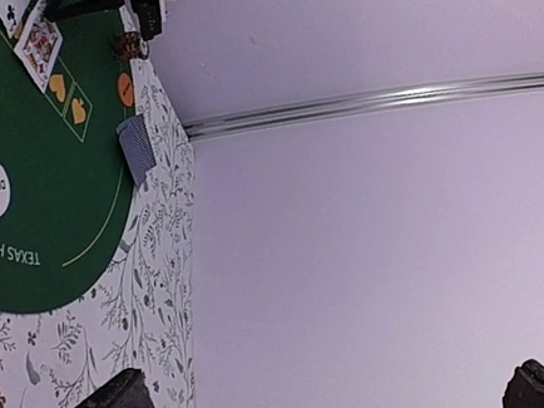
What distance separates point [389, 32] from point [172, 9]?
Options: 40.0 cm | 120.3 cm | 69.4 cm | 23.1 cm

40.0 cm

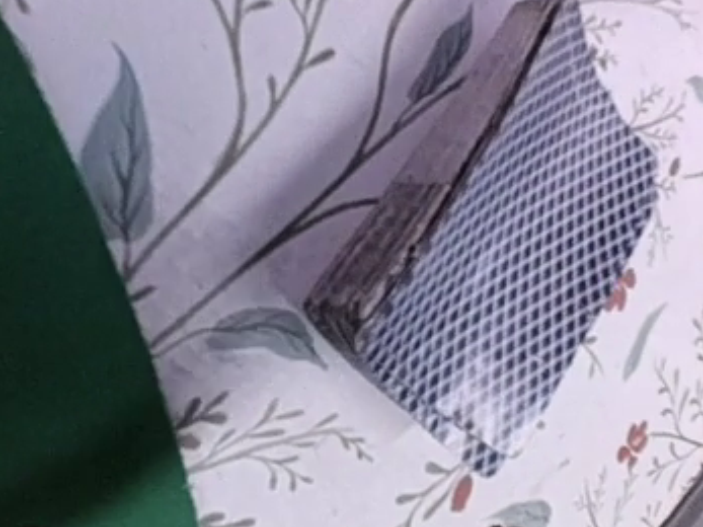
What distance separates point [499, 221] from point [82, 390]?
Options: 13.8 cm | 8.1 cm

8.1 cm

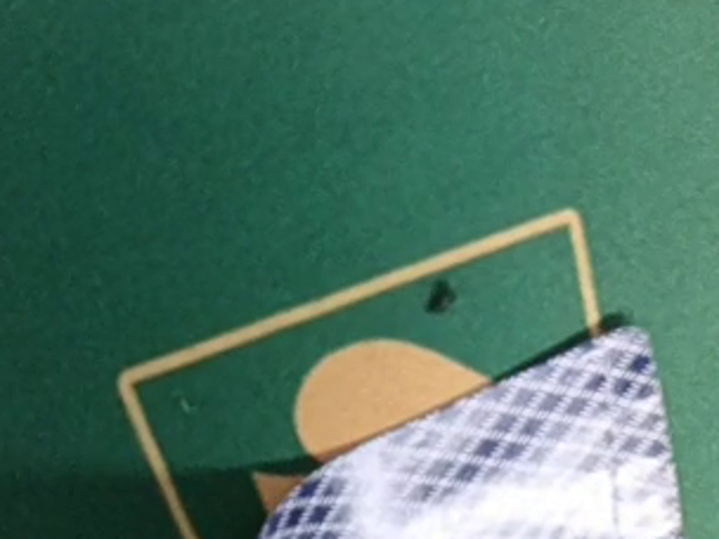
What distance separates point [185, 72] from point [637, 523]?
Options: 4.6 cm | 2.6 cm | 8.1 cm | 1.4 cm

8.1 cm

